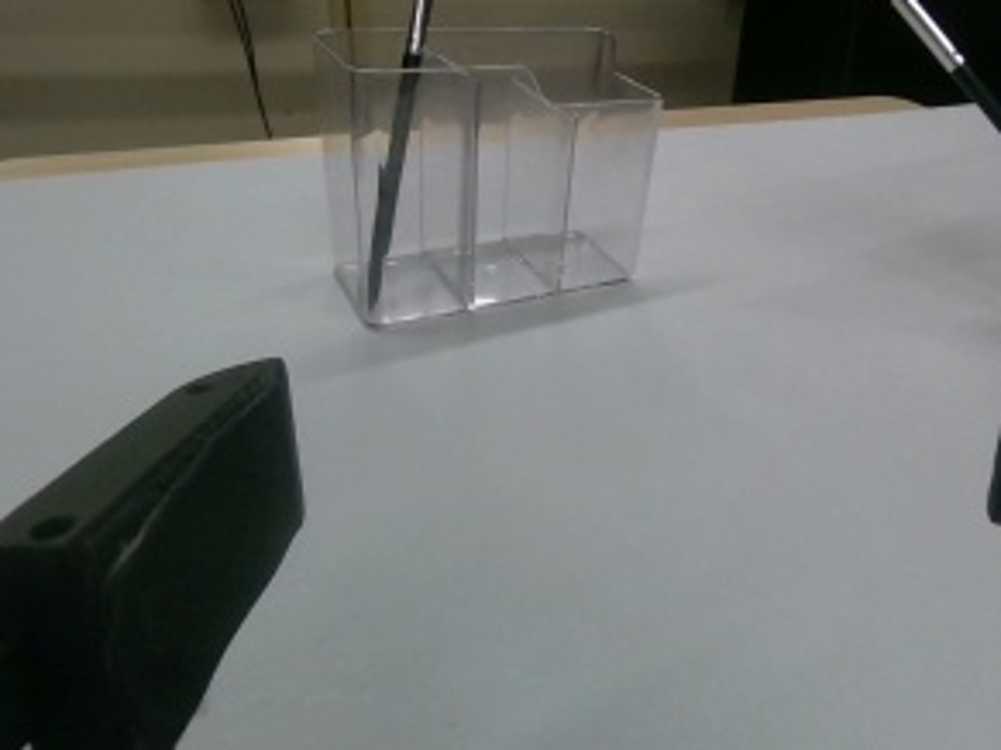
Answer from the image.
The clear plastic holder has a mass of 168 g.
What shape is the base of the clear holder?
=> The base of the clear holder is roughly rectangular.
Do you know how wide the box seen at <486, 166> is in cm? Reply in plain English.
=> I'd estimate 13.0 cm.
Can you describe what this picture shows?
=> A clear plastic holder with compartments stands on a pale tabletop with a thin dark stick-like tool leaning in it, while dark gripper fingers and another thin tool show at the edges.
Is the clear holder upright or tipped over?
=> Standing upright
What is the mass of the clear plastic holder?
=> The clear plastic holder has a mass of 168 g.
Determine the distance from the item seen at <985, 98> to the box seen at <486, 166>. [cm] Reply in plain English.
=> Around 21.8 cm, point to point.
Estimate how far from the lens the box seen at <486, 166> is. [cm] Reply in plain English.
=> Roughly 27.8 cm from the viewpoint.
